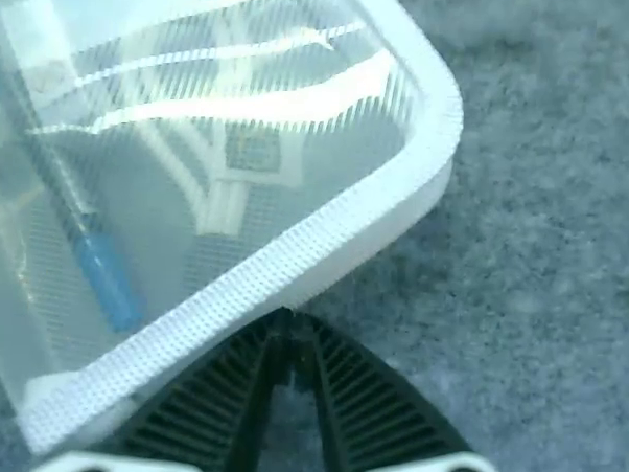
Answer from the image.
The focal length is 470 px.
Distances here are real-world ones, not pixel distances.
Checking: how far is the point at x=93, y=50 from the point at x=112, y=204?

2.0 inches.

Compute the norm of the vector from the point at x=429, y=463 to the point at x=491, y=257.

3.0 inches.

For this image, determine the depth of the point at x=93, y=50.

5.9 inches.

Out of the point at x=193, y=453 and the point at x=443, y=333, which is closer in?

The point at x=193, y=453.

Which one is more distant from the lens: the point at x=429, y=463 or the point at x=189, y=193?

The point at x=189, y=193.

